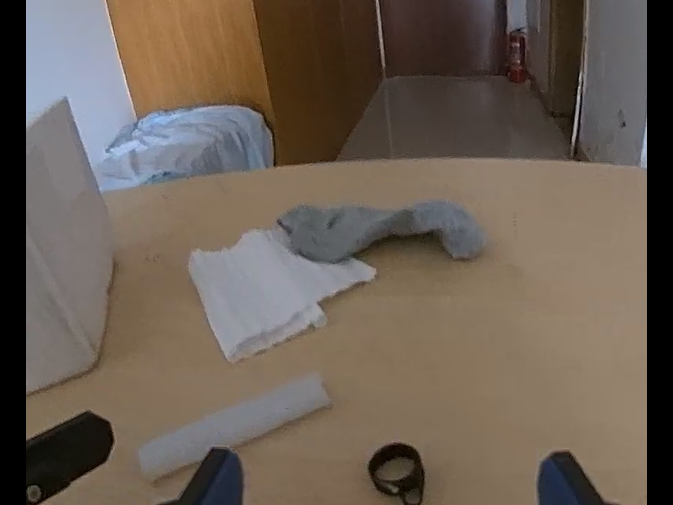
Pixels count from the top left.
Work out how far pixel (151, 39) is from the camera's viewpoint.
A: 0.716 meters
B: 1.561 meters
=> B
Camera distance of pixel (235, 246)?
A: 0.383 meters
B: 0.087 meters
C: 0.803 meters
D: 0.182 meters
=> A
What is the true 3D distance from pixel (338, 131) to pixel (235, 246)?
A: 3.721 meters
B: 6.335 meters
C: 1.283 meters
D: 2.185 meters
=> D
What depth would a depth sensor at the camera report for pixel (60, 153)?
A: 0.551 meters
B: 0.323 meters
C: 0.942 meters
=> B
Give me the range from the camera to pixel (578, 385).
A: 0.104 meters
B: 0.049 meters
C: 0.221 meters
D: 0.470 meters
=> C
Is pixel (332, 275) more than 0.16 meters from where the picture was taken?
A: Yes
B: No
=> A
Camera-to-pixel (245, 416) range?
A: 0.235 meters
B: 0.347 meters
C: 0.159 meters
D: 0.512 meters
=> A
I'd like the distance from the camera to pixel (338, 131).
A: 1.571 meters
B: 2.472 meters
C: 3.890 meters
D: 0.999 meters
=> B
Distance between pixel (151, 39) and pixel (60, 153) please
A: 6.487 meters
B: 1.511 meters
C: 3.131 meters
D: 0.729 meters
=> B
